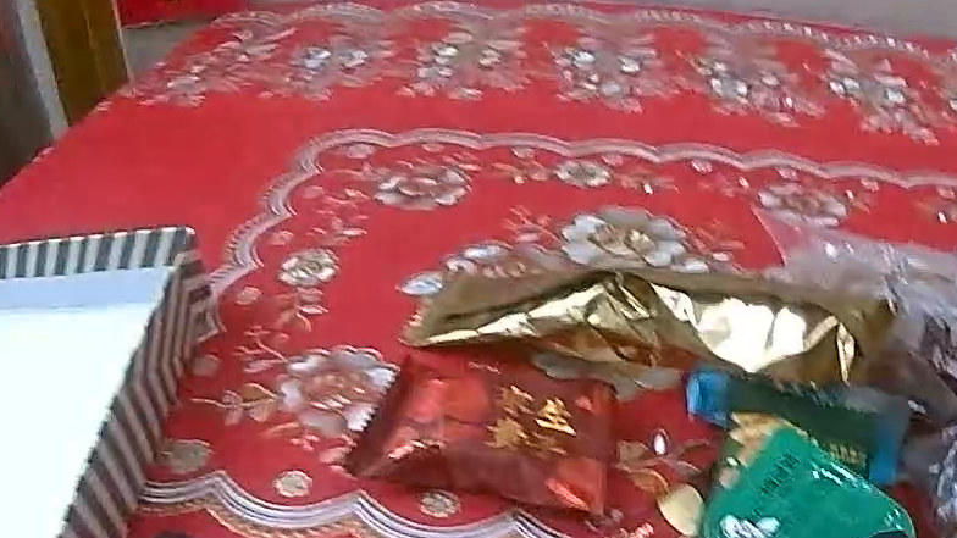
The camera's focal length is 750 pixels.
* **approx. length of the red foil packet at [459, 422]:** 8 centimeters
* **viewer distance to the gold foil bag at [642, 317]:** 25 centimeters
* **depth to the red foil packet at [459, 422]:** 23 centimeters
